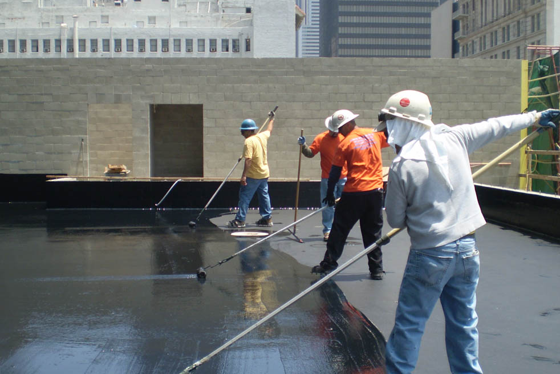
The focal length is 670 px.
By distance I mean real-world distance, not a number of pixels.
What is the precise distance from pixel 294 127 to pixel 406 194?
46.6 feet

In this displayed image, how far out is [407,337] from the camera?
3528 mm

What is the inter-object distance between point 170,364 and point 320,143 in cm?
560

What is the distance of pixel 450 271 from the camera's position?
356 centimetres

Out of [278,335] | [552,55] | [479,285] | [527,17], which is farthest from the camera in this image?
[527,17]

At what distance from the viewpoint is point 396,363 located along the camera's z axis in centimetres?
354

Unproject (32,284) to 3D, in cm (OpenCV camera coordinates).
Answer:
(-262, 103, 706)

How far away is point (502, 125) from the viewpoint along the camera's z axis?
150 inches

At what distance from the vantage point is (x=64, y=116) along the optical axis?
17817mm

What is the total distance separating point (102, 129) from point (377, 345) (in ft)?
50.5

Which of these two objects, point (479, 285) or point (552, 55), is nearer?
point (479, 285)

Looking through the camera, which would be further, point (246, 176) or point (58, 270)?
point (246, 176)

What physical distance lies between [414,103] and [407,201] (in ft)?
1.84

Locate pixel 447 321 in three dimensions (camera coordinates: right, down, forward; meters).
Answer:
(0.92, 0.74, 3.69)

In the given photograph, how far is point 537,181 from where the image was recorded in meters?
20.9

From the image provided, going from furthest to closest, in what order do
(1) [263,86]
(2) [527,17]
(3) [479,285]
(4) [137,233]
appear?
(2) [527,17]
(1) [263,86]
(4) [137,233]
(3) [479,285]

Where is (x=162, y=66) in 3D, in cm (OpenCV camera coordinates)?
(-315, -321, 1789)

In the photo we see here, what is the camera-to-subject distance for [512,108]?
18.0 metres

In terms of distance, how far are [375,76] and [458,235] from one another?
14636mm

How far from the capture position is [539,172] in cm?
2059

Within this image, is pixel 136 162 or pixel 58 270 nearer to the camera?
pixel 58 270

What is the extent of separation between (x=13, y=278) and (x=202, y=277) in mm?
2092

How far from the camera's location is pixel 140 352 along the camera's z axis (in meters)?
4.77
